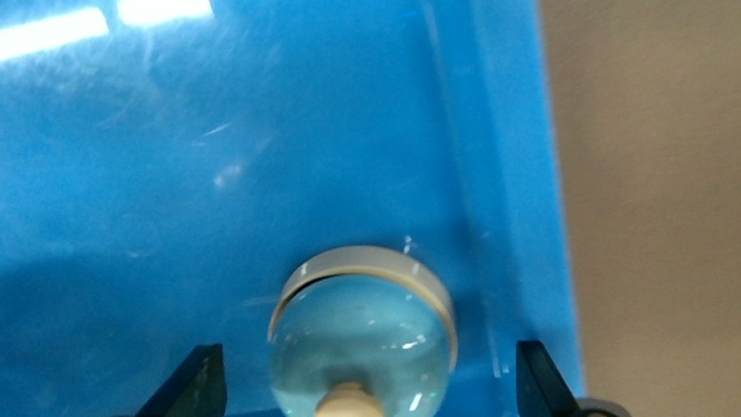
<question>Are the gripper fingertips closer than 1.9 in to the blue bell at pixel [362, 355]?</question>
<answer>yes</answer>
